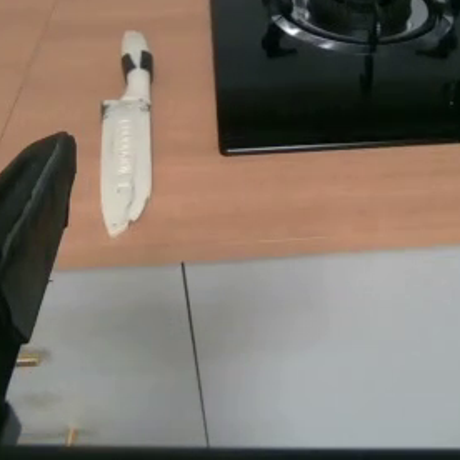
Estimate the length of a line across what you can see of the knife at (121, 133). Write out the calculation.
Actual size ≈ 3.7 cm
Endpoints: (102, 133), (150, 134)
Size in the image = sqrt((150 - 102)^2 + (134 - 133)^2) = 48 px
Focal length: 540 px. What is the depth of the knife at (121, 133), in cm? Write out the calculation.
Depth = focal length * actual size / size in the image = 540 * 3.7 / 48 = 41.6 cm
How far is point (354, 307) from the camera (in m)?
0.480
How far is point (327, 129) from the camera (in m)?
0.442
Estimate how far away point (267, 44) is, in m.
0.517
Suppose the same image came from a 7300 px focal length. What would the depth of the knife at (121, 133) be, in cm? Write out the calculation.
Depth = focal length * actual size / size in the image = 7300 * 3.7 / 48 = 562.7 cm
